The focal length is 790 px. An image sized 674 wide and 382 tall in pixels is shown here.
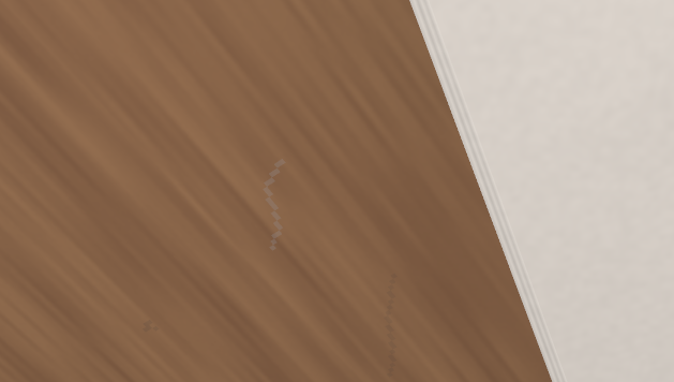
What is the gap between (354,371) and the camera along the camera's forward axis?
4.68 inches

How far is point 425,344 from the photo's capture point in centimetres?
11.6

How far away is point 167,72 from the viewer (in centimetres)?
9.7

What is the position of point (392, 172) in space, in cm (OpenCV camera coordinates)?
(0.7, -0.2, 10.3)

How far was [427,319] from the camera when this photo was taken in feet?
0.373

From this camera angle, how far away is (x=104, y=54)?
0.316 ft

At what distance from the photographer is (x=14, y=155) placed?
10.3 cm

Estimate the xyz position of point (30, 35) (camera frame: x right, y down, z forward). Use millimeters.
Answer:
(-37, -19, 95)

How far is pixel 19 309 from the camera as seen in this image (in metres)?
0.115

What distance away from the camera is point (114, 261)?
11.1 cm

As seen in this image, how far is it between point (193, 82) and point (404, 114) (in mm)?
26

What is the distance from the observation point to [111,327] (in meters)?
0.117

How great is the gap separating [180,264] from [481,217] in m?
0.042

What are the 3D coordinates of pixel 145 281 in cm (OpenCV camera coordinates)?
(-2.7, 1.3, 11.2)
